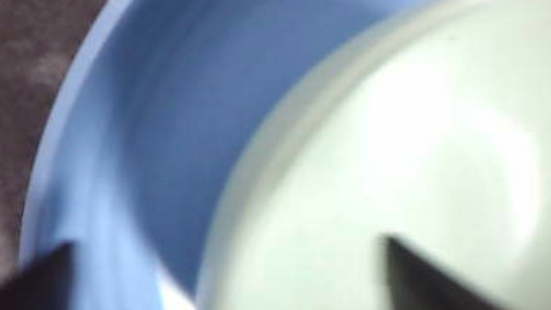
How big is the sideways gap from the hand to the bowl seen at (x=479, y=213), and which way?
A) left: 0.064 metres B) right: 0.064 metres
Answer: B
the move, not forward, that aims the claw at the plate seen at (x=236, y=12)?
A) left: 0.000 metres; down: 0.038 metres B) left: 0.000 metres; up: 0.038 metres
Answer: B
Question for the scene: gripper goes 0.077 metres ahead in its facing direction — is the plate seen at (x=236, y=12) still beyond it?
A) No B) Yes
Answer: A
